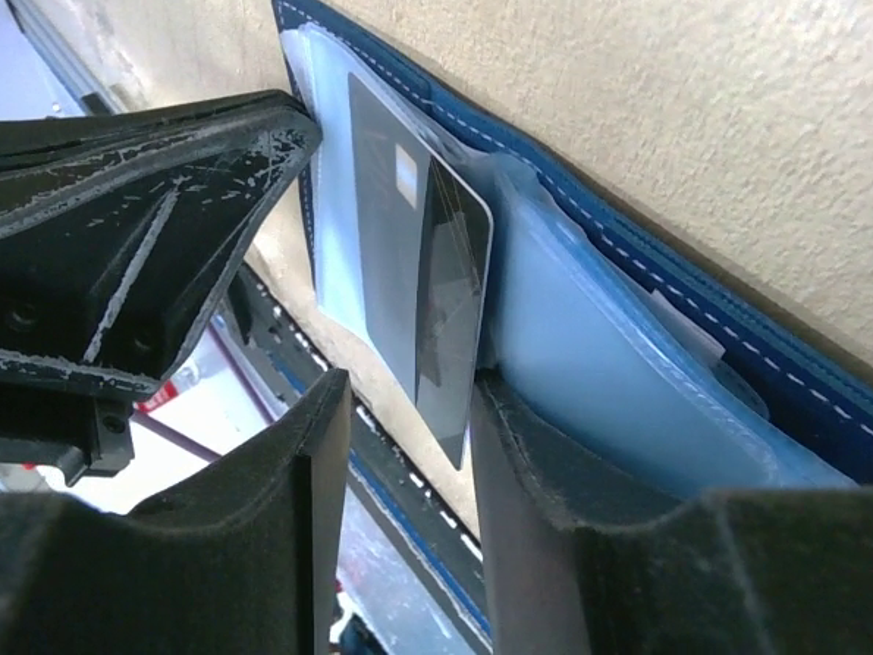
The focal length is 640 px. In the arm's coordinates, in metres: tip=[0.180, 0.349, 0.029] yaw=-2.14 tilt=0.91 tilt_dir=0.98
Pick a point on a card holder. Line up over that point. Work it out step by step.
Card holder: pixel (856, 435)
Where the gripper would land: (435, 361)
Gap right in the picture ≈ 0.070 m
Gap up in the picture ≈ 0.056 m, after correcting for the viewing angle (in raw pixels, the point is below the landing spot)
Picture right, in the arm's axes = (cos(yaw), sin(yaw)) = (cos(-2.14), sin(-2.14)) = (-0.539, -0.842)
Picture up, in the arm's axes = (-sin(yaw), cos(yaw)) = (0.842, -0.539)
Move = gap right * picture right + gap up * picture up = 0.070 * (-0.539, -0.842) + 0.056 * (0.842, -0.539) = (0.009, -0.089) m
Goal = tip + move = (0.180, 0.349) + (0.009, -0.089) = (0.189, 0.260) m
Length of the move = sqrt(0.009^2 + (-0.089)^2) = 0.089 m
Lined up before the move (within 0.02 m)? 0.089 >= 0.02, so no
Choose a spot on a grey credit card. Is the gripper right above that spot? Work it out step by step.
Grey credit card: pixel (424, 218)
Where the gripper would land: (435, 361)
Gap right in the picture ≈ -0.008 m
Gap up in the picture ≈ 0.039 m
Picture right, in the arm's axes = (cos(yaw), sin(yaw)) = (cos(-2.14), sin(-2.14)) = (-0.539, -0.842)
Picture up, in the arm's axes = (-sin(yaw), cos(yaw)) = (0.842, -0.539)
Move = gap right * picture right + gap up * picture up = -0.008 * (-0.539, -0.842) + 0.039 * (0.842, -0.539) = (0.037, -0.014) m
Goal = tip + move = (0.180, 0.349) + (0.037, -0.014) = (0.217, 0.335) m
Length of the move = sqrt(0.037^2 + (-0.014)^2) = 0.040 m
Lined up (within 0.02 m)? 0.040 >= 0.02, so no
